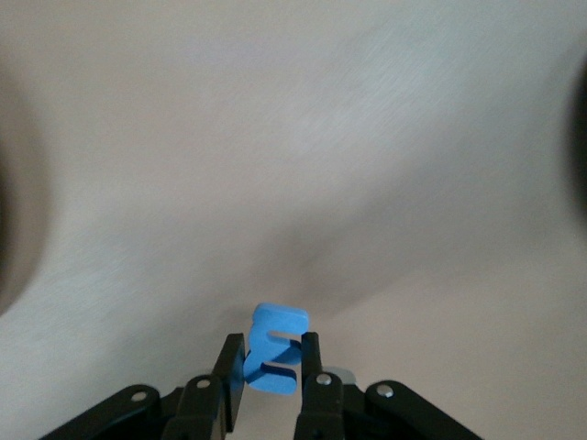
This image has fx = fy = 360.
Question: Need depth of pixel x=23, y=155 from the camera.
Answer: 18.6 cm

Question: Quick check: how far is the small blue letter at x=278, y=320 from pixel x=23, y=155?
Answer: 16.2 cm

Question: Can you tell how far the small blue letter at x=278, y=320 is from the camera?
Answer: 14.6 cm

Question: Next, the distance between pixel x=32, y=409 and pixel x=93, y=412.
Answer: 14.8 cm

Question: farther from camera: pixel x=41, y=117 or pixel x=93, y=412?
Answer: pixel x=41, y=117

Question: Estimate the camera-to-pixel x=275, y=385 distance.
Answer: 14.9 cm

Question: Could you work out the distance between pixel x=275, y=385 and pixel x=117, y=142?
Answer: 14.6 cm

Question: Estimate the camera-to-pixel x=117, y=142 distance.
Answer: 18.8 cm

